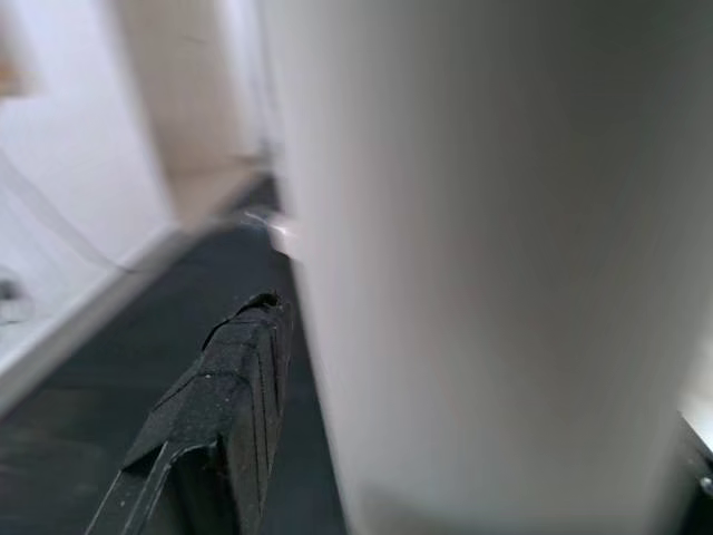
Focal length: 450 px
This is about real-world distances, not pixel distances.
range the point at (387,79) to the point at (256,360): 2.0 inches
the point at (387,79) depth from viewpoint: 1.8 inches
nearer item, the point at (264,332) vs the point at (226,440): the point at (226,440)
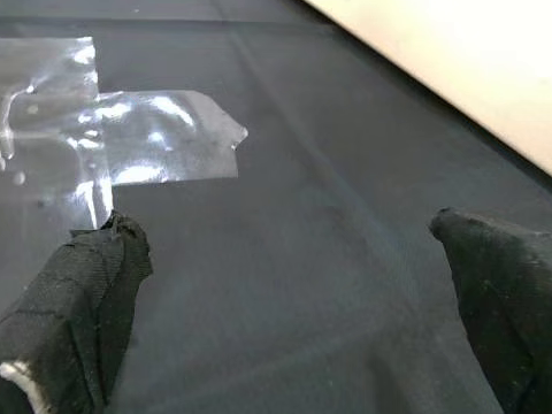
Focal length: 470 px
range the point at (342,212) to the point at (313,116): 2.5 inches
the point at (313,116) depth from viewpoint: 9.5 inches
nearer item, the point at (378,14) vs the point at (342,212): the point at (342,212)
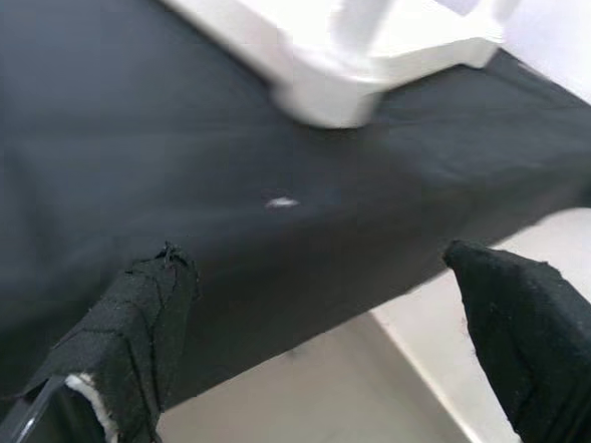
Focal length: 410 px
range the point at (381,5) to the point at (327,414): 30.7 inches
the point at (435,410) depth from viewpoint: 33.9 inches
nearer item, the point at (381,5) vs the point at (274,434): the point at (381,5)
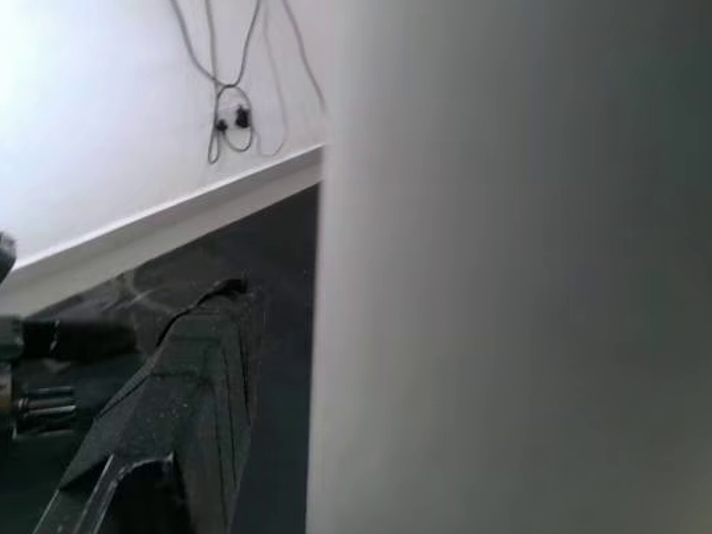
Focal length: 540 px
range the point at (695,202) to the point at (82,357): 15.2 inches
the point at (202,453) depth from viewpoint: 2.7 inches
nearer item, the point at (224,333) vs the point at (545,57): the point at (545,57)
